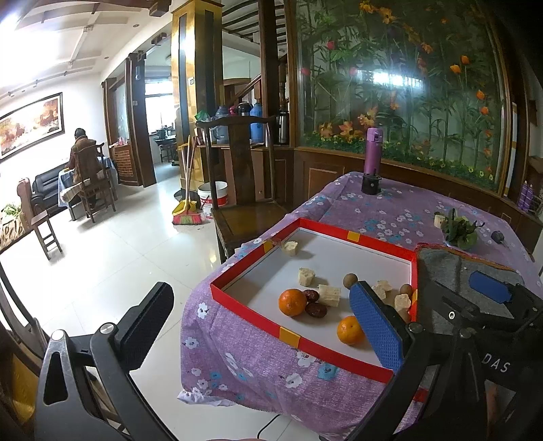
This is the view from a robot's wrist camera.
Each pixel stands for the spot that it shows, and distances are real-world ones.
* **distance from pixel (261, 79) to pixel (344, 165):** 38.4 inches.
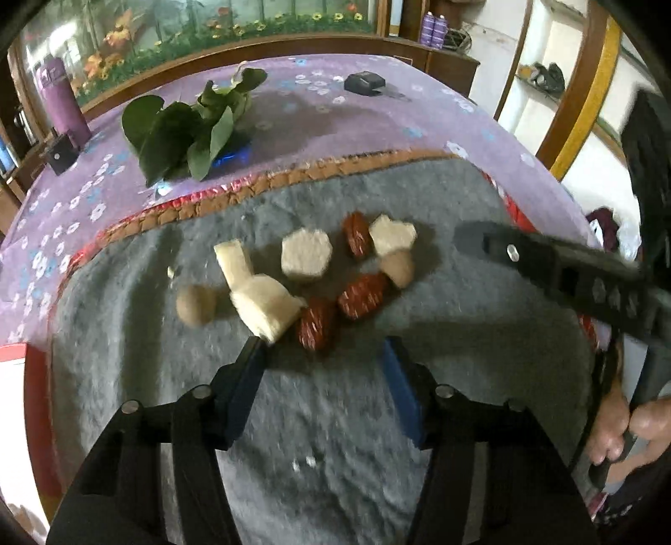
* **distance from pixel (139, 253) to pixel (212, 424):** 5.2 inches.
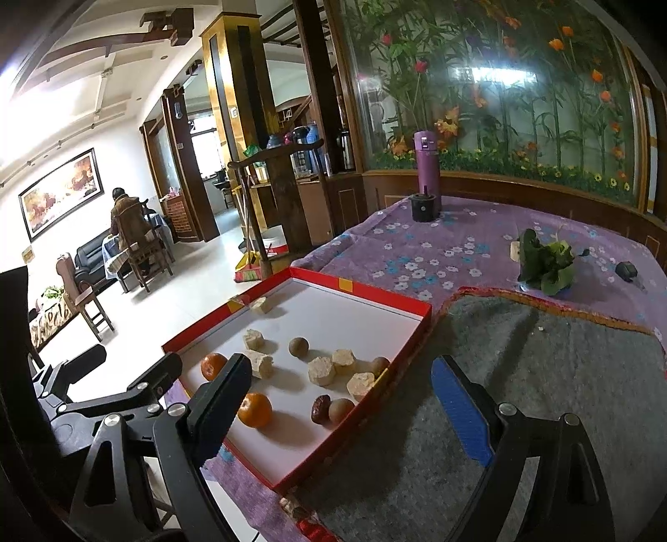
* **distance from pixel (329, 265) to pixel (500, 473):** 17.8 inches.
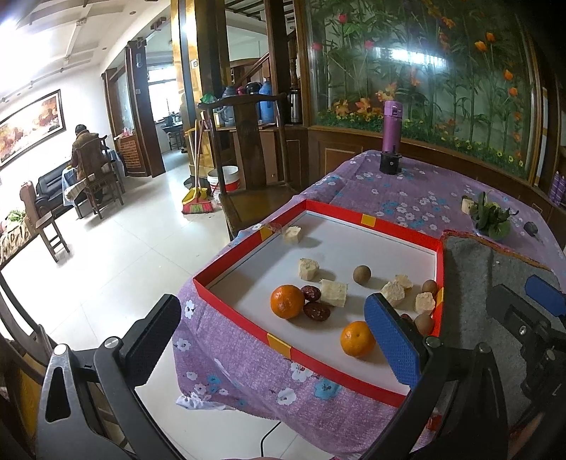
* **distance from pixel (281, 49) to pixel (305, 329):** 73.2 inches.
